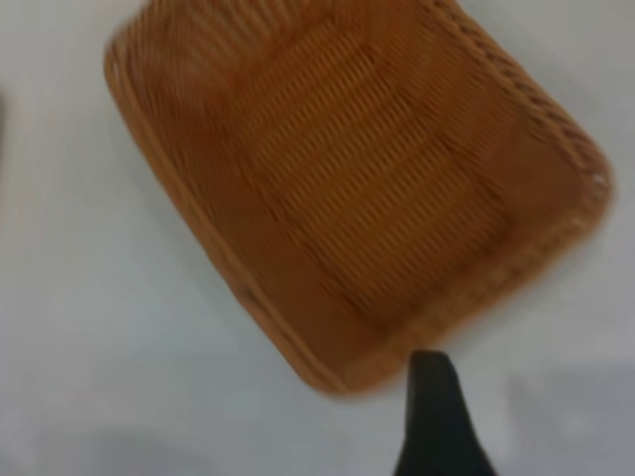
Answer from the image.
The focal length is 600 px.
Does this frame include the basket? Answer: yes
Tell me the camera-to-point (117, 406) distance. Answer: 45.5 cm
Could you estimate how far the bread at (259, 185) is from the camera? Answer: The camera can't see the bread from here.
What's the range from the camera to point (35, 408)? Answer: 47.6 cm
